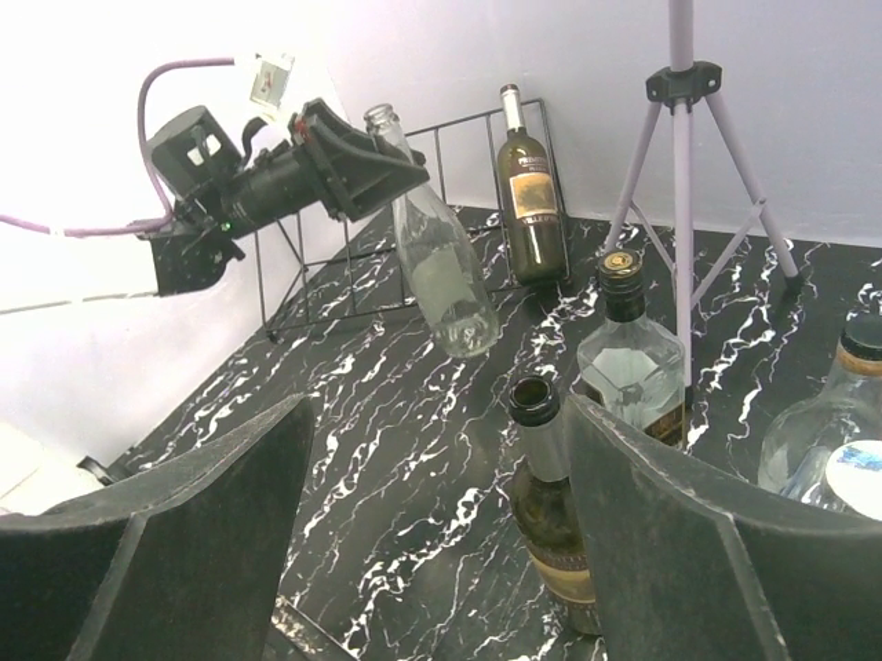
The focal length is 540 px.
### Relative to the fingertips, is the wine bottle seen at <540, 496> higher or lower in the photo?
Lower.

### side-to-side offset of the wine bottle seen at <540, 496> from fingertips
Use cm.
Right 6.3 centimeters.

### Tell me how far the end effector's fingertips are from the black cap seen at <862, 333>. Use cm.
About 27.7 centimeters.

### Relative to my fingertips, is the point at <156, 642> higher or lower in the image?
Lower.

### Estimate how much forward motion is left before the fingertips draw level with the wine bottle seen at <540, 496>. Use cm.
About 6.1 centimeters.

